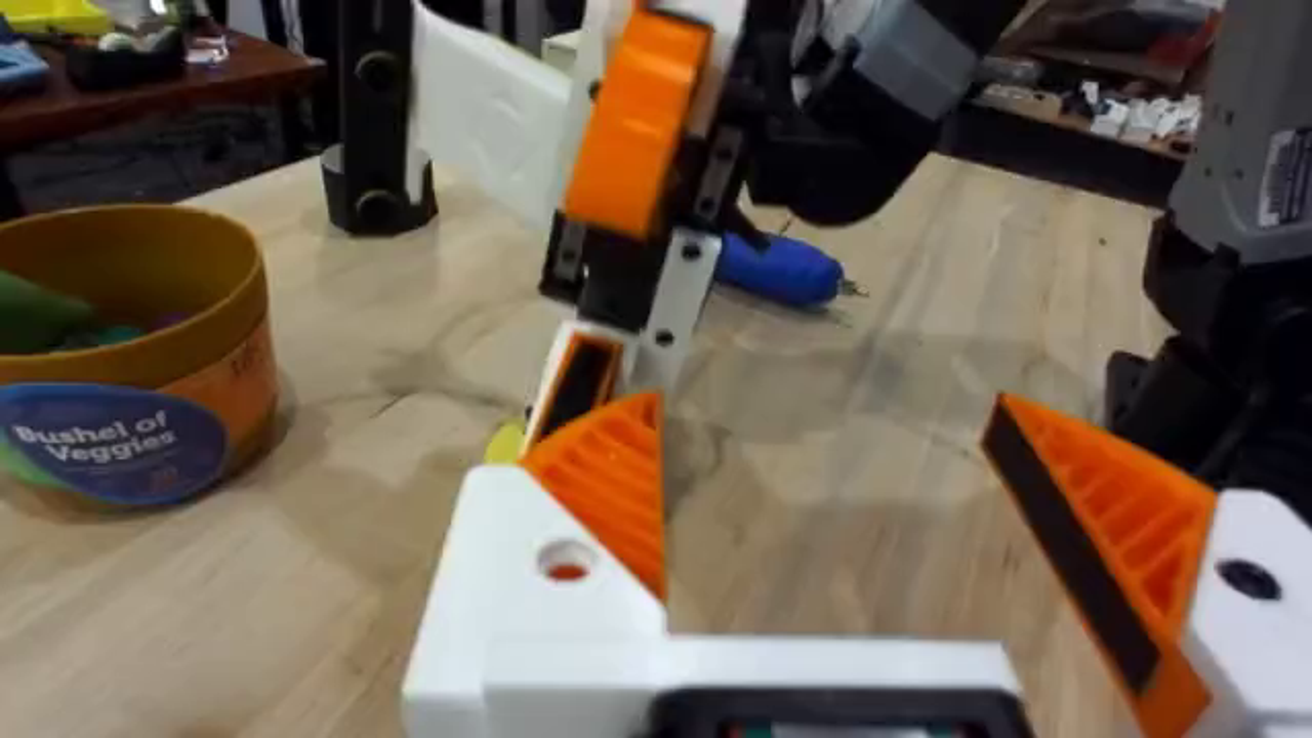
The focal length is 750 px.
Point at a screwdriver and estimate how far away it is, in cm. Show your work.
Location: (790, 267)
Opposite edges: (782, 301), (802, 241)
Span in pixels = √((802 − 782)² + (301 − 241)²) = 63 px
True span ≈ 4.7 cm
Depth = focal length × true span ÷ span in pixels = 750 × 4.7 ÷ 63 = 56.0 cm
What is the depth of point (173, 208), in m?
0.390
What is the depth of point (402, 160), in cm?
33.3
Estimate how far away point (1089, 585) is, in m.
0.158
